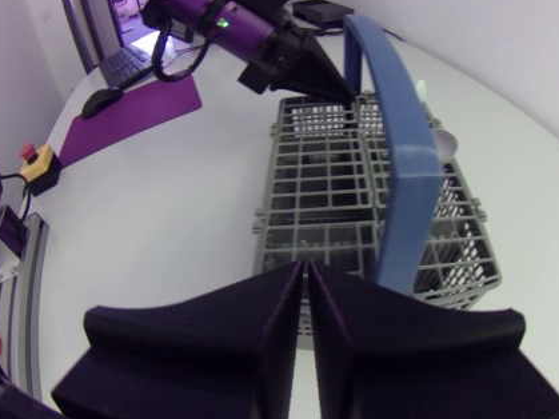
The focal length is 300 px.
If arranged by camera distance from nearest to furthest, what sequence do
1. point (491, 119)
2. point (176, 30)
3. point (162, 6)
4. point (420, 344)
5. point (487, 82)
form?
point (420, 344), point (162, 6), point (491, 119), point (487, 82), point (176, 30)

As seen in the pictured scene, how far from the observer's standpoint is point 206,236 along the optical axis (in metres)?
0.348

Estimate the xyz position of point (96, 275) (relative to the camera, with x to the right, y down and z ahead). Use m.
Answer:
(-0.233, 0.087, 0.330)

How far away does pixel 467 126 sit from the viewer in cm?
41.7

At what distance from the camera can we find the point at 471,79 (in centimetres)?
52.0

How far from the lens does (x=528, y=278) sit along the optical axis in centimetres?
24.2

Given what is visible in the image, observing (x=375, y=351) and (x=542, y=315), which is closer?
(x=375, y=351)

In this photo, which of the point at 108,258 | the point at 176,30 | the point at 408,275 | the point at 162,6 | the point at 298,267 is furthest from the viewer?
the point at 176,30

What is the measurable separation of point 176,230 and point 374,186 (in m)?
0.252

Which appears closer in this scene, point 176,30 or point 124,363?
point 124,363

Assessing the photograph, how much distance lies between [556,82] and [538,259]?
0.352 metres

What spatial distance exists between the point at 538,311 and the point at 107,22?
190.42 inches

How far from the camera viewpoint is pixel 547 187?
1.018 feet

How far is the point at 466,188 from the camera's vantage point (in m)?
0.188

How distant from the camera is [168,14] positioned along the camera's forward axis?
208 millimetres

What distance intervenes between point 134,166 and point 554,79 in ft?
2.475

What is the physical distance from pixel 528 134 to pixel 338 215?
456 millimetres

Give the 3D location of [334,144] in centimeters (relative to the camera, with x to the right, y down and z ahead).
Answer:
(4.4, -5.3, 24.1)

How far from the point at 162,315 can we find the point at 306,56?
0.235 m

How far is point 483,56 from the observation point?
0.472 metres

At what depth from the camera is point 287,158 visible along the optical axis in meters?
0.239

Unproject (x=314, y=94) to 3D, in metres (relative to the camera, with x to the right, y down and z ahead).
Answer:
(0.030, -0.105, 0.260)

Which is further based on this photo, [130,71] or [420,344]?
[130,71]
